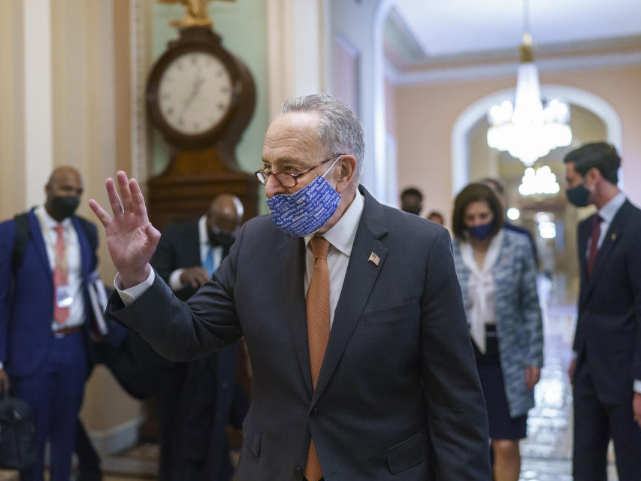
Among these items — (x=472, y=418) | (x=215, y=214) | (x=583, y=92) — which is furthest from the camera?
(x=583, y=92)

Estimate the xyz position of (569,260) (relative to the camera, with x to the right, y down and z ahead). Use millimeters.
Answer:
(9836, 788, 28811)

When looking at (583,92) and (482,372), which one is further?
(583,92)

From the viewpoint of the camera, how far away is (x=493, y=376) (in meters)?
3.45

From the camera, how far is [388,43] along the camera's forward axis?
1142 centimetres

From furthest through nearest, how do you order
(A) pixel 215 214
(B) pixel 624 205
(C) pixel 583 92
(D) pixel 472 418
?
(C) pixel 583 92 → (A) pixel 215 214 → (B) pixel 624 205 → (D) pixel 472 418

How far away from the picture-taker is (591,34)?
466 inches

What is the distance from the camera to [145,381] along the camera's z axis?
159 inches

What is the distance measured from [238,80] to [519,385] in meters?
2.75

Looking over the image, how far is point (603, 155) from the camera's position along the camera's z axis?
10.6ft

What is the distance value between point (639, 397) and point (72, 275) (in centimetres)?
279

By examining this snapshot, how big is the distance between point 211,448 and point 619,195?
8.06ft

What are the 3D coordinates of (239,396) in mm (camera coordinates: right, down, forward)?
(-473, 908, 4202)

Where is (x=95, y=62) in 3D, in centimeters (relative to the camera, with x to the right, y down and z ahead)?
(-152, -120, 487)

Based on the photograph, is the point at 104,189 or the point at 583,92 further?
the point at 583,92

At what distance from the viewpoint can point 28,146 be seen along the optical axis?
4462 millimetres

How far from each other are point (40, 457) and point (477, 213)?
2.56 meters

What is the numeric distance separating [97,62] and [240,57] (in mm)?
983

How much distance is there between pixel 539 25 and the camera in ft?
37.1

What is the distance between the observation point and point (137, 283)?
1619mm

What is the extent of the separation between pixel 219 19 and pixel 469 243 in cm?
267

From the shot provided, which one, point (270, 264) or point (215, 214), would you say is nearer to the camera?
point (270, 264)

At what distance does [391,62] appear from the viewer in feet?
41.0
